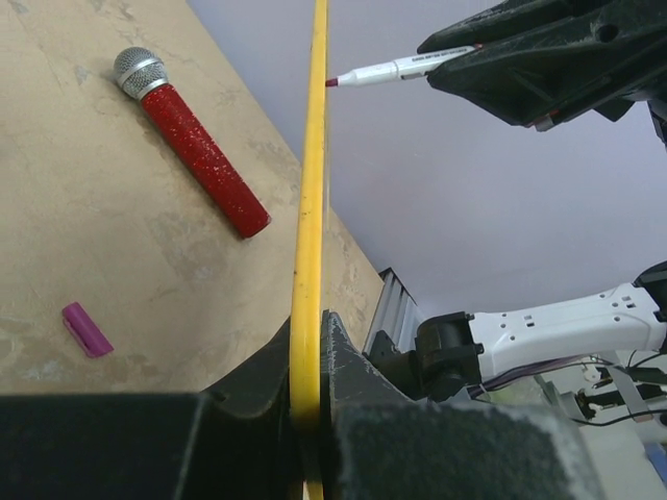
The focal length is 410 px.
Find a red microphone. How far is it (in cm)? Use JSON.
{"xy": [142, 78], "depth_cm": 41.0}
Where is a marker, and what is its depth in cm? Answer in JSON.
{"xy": [406, 68], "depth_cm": 19.1}
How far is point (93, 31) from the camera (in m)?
0.44
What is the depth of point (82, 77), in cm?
39.3
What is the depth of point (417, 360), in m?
0.52
